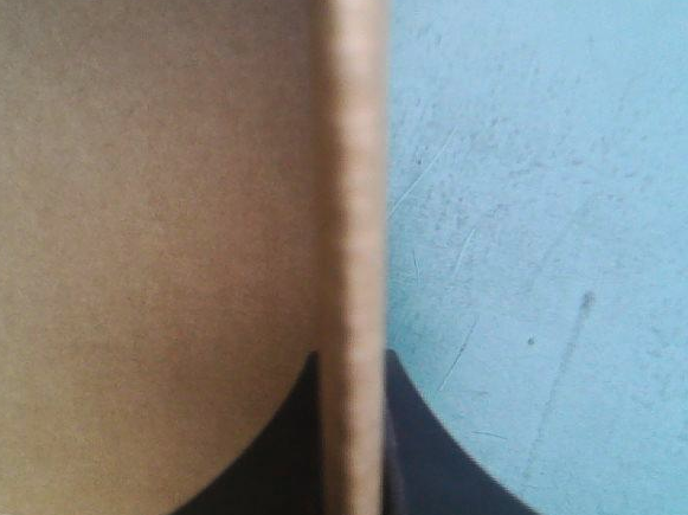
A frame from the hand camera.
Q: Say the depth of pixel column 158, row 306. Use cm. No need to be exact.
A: 18
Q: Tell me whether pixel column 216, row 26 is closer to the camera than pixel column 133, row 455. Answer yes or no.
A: Yes.
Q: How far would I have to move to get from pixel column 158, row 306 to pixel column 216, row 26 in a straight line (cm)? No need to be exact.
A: 9
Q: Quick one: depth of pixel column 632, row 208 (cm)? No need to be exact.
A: 33
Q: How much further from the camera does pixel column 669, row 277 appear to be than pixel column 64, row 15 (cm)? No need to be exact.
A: 16
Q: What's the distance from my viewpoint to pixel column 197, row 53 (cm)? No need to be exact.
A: 16
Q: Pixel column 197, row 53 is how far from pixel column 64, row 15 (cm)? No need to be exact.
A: 4
